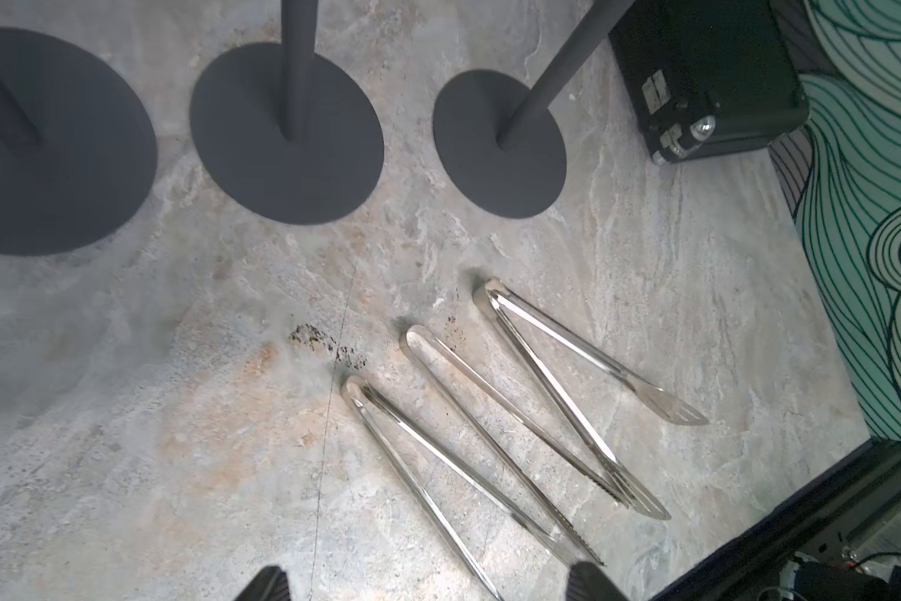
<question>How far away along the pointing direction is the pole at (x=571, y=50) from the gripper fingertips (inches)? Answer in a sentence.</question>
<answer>Moving straight along its axis, the tool tip reaches the level of the pole at (x=571, y=50) after 11.5in.</answer>
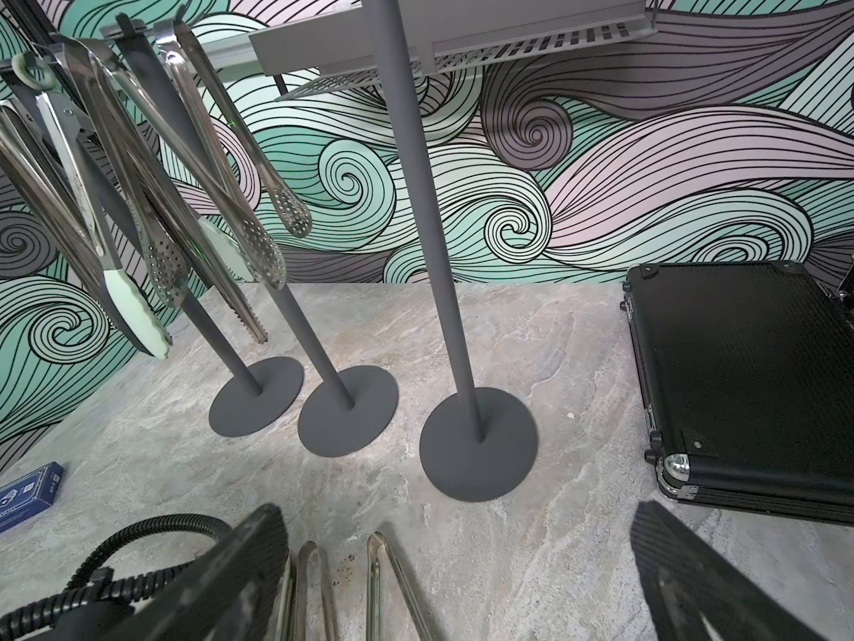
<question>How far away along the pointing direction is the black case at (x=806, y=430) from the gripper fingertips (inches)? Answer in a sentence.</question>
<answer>Moving straight along its axis, the tool tip reaches the level of the black case at (x=806, y=430) after 7.4in.</answer>
